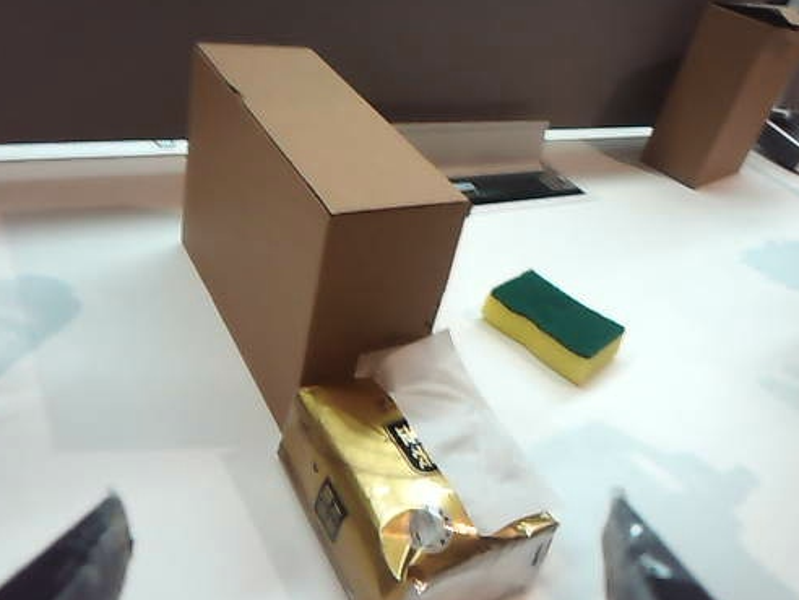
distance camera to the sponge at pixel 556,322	60.9 cm
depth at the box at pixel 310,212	39.5 cm
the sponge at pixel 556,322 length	11.2 cm
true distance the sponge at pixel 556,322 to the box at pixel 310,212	28.4 cm
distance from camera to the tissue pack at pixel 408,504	37.1 cm
